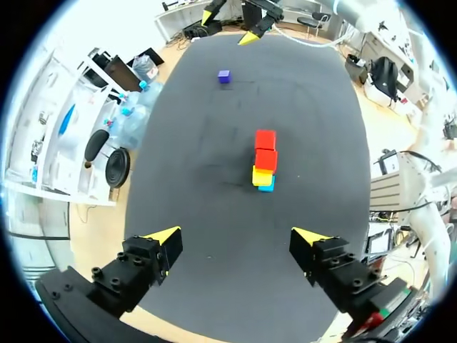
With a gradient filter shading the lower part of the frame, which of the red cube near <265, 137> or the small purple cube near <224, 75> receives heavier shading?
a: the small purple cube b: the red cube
b: the red cube
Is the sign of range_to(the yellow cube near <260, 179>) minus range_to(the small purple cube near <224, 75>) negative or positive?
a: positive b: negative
b: negative
